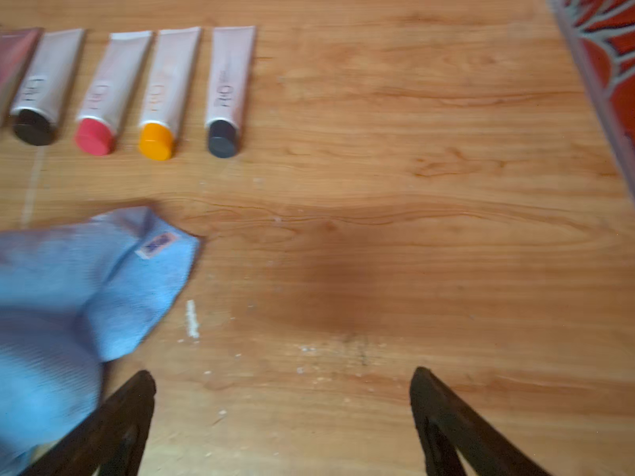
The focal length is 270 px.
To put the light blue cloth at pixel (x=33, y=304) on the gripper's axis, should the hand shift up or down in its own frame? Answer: down
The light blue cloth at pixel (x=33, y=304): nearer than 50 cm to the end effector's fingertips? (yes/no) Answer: Yes
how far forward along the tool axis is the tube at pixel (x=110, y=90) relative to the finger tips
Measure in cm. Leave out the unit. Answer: 23.9
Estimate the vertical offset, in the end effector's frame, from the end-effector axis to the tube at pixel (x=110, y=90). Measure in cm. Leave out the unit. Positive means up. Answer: 8.7
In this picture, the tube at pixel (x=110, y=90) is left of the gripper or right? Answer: left
